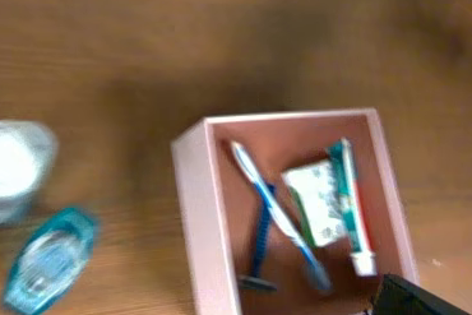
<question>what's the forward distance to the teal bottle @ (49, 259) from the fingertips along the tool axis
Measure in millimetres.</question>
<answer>Roughly 100 millimetres.</answer>
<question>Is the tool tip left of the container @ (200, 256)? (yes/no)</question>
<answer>Yes.</answer>
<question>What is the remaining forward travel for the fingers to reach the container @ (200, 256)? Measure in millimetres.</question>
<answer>Roughly 238 millimetres.</answer>
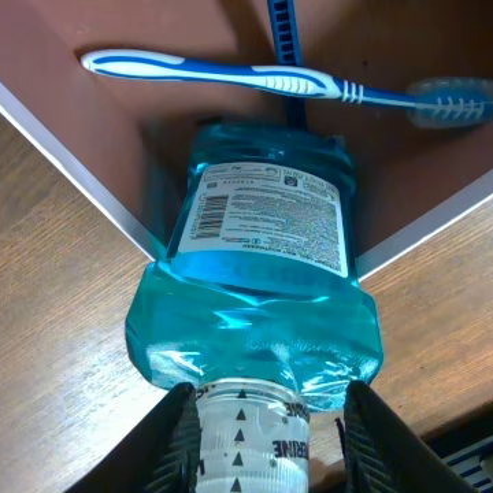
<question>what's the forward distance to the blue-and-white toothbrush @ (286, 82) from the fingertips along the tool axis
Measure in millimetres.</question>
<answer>Roughly 137 millimetres.</answer>
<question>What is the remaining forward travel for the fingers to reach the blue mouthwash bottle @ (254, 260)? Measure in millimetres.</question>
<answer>Roughly 50 millimetres.</answer>
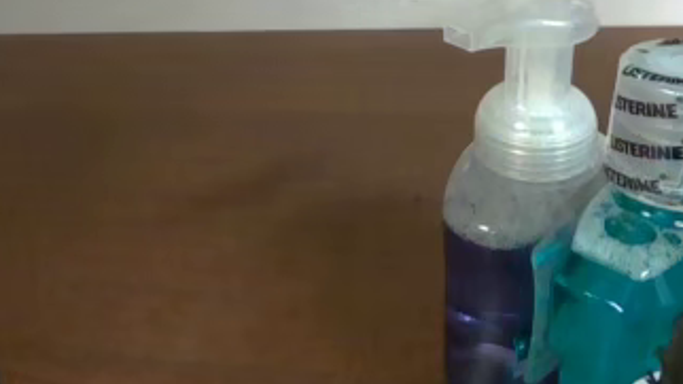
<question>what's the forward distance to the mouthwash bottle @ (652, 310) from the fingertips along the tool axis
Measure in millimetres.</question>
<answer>Roughly 54 millimetres.</answer>
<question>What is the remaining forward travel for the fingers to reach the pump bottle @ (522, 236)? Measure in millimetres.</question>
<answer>Roughly 118 millimetres.</answer>
